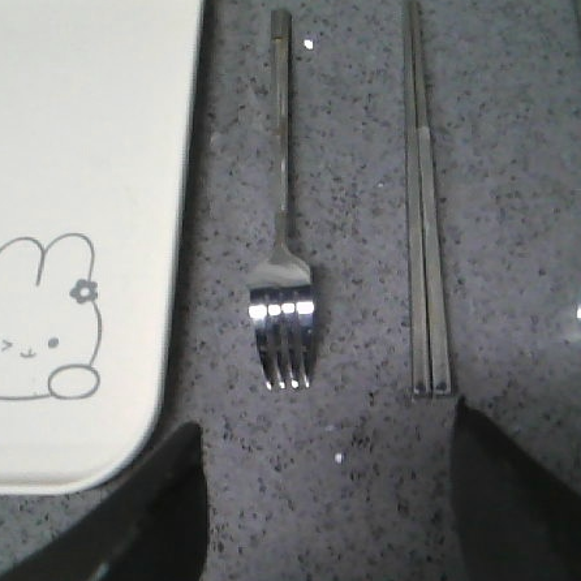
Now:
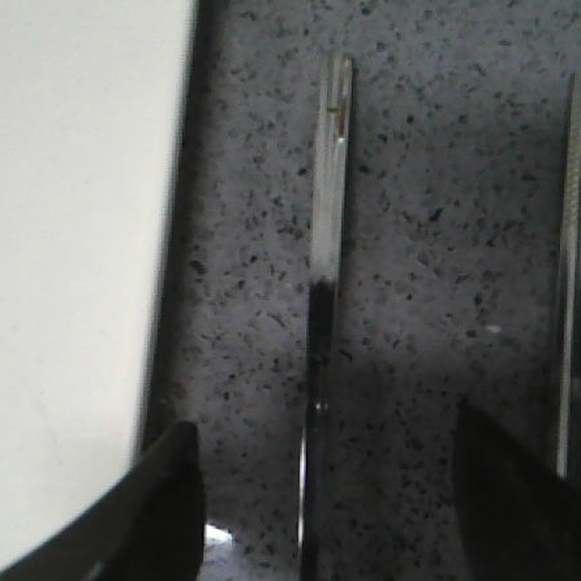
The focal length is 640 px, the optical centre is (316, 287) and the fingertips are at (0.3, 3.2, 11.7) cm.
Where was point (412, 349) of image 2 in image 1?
[332, 135]
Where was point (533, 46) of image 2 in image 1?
out of view
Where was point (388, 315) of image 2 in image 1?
[318, 122]
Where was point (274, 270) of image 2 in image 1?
[253, 110]
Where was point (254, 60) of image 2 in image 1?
[237, 20]
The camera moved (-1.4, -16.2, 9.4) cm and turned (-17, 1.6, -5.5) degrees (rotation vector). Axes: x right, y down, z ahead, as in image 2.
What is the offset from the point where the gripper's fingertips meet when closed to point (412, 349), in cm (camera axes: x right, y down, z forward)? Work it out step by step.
In image 1: (332, 135)
Lens distortion: small
With the camera's turn undone = (332, 135) rotated by (17, -1.6, 5.5) degrees = (341, -86)
Parallax in y = -86 - 349 = -435 px
Pixels from centre = -86 - 287 = -373 px
Depth = (focal length * move down - pixels from centre * move ahead) / parallax = (640 * (-16.2) - (-373) * 9.4) / (-435) = (-10368 - (-3506.2)) / (-435) = -6861.8 / (-435) = 15.8 cm
Right of the camera = (x - centre x) * depth / focal length = (412 - 316) * 15.8 / 640 = 2.4 cm
Down from the camera = (y - centre y) * depth / focal length = (349 - 287) * 15.8 / 640 = 1.5 cm
Offset = (right, down, depth) - fingertips = (2.4, 1.5, 15.8) - (0.3, 3.2, 11.7) = (2.1, -1.7, 4.1) cm
Would closing now pinch that exact spot? no
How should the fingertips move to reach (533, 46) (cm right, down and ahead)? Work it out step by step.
In image 1: out of view, so can't triangulate
Depth by eye ≈ 16.4 cm
Right of the camera = (x - centre x) * depth / focal length = (533 - 316) * 16.4 / 640 = 5.6 cm
Down from the camera = (y - centre y) * depth / focal length = (46 - 287) * 16.4 / 640 = -6.2 cm
Offset = (right, down, depth) - fingertips = (5.6, -6.2, 16.4) - (0.3, 3.2, 11.7) = (5.3, -9.4, 4.7) cm
Would closing now pinch that exact spot? no
